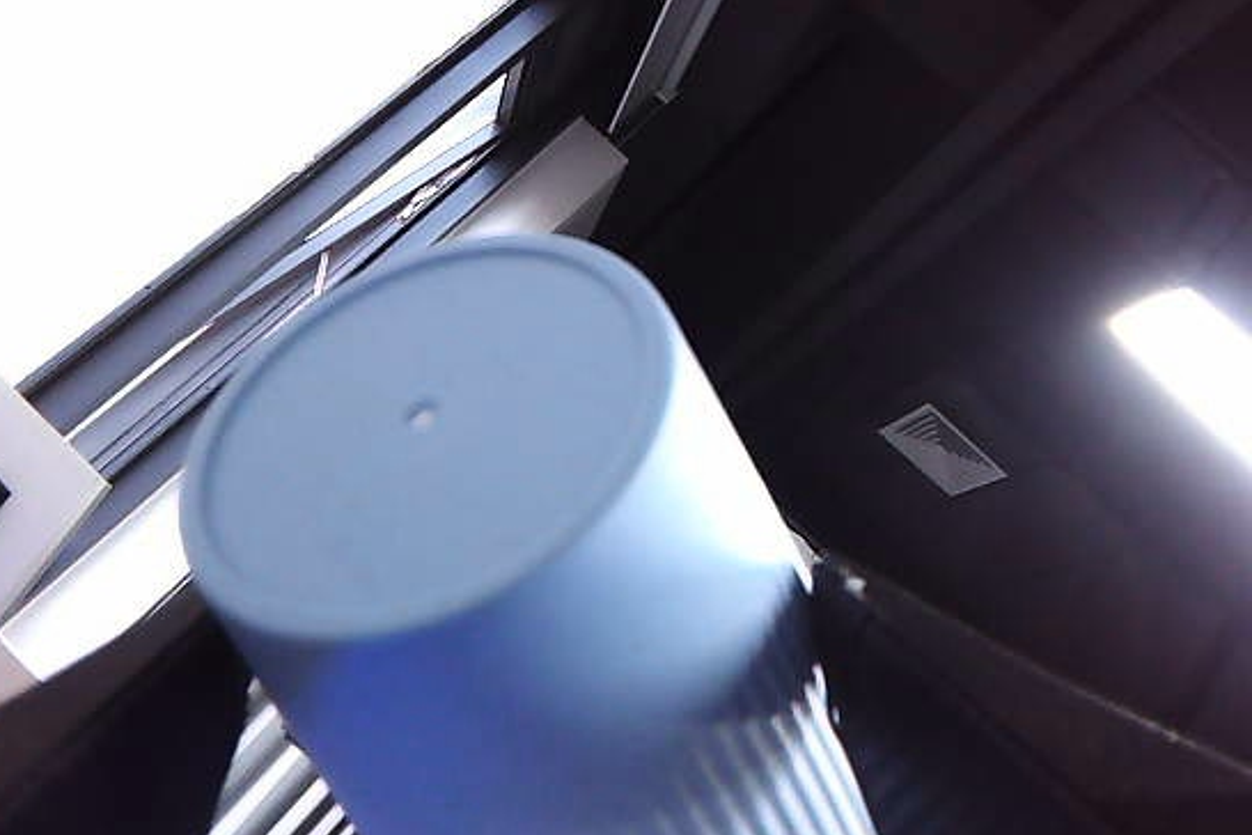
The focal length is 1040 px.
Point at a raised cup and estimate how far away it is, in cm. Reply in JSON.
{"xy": [475, 590], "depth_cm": 9.3}
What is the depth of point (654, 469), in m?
0.099
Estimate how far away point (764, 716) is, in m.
0.111
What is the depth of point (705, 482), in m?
0.105
